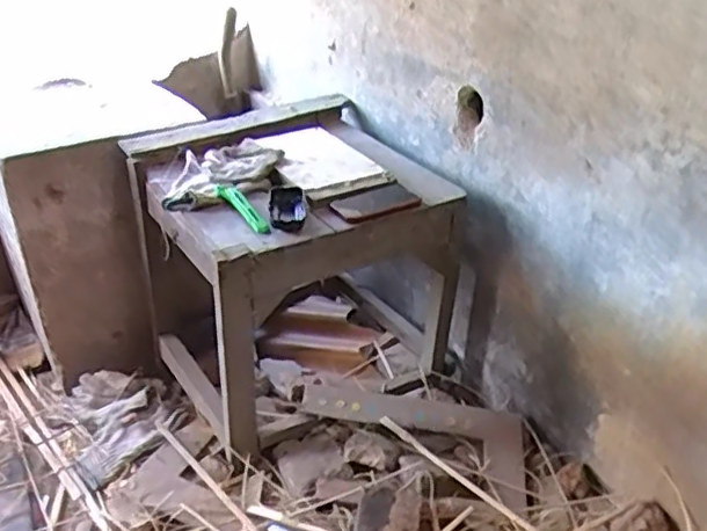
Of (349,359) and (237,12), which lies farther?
(237,12)

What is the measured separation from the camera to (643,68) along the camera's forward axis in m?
0.877

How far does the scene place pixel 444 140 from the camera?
1.207 m

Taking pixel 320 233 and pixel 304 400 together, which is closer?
pixel 320 233

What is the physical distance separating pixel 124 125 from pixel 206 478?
3.187ft

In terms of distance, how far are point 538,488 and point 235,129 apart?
31.40 inches

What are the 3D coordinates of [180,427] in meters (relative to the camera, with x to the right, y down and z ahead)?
(-0.302, 0.282, 1.221)

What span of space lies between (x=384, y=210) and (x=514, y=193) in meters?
0.222

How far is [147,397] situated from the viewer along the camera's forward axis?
1.272m

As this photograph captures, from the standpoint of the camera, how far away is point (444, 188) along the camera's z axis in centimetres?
116.6

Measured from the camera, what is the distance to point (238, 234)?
40.01 inches

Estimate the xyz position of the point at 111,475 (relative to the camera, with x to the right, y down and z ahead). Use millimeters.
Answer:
(-389, 338, 1126)

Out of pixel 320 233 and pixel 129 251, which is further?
pixel 129 251

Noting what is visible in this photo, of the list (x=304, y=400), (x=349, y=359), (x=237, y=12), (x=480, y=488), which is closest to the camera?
(x=480, y=488)

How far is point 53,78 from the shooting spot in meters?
1.520

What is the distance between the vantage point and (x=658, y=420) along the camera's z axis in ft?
3.345

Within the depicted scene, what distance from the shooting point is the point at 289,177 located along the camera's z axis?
3.639 ft

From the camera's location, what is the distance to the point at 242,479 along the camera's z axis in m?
1.147

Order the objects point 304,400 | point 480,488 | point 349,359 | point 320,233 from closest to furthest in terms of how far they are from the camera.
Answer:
point 320,233, point 480,488, point 304,400, point 349,359

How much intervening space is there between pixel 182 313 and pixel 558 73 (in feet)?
2.669

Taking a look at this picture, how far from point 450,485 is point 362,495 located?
0.469ft

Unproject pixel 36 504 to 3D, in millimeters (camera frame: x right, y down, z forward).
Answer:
(-496, 375, 1097)

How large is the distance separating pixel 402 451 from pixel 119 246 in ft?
2.156
